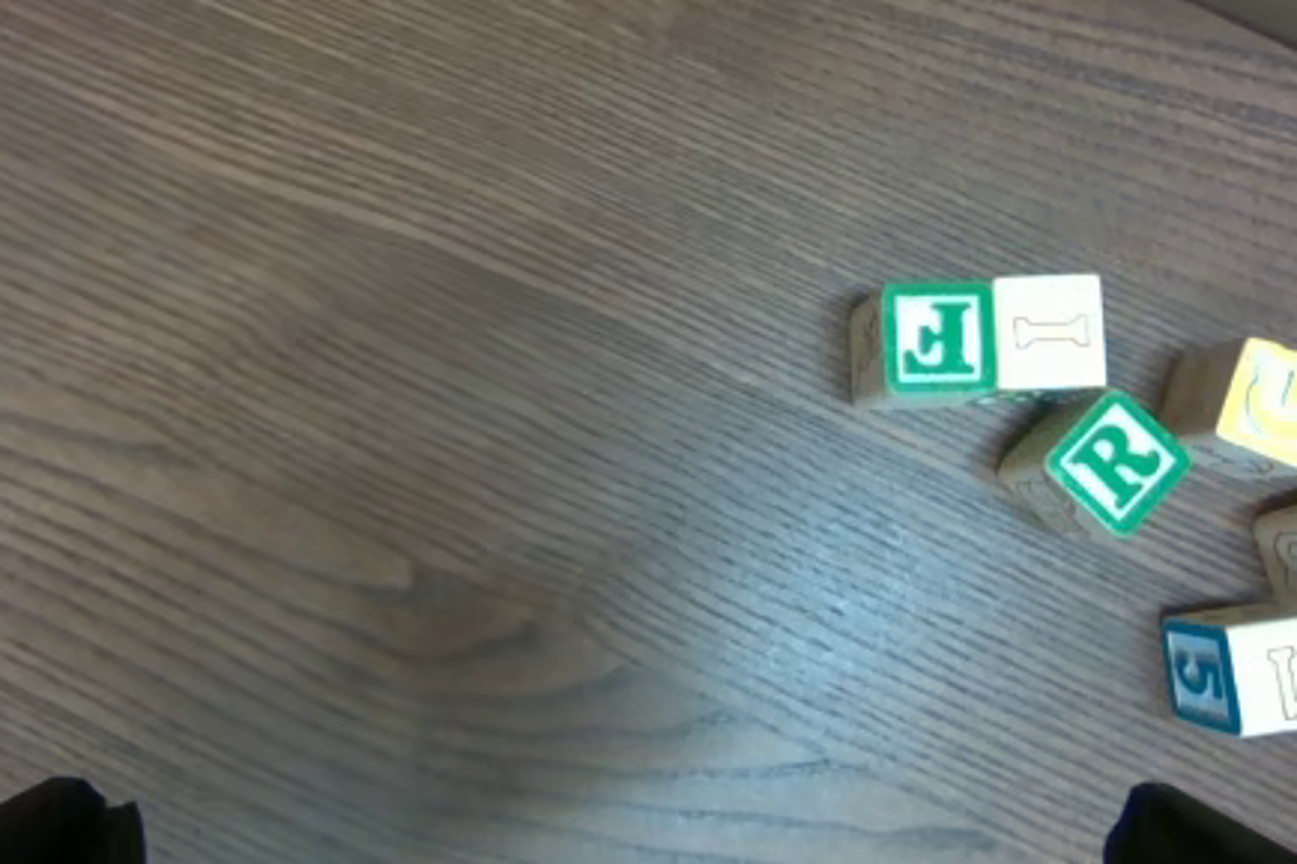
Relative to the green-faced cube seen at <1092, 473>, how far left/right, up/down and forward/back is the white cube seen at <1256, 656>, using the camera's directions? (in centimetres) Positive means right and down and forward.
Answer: 4.2, 4.8, -0.3
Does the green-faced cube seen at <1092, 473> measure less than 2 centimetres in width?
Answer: nope
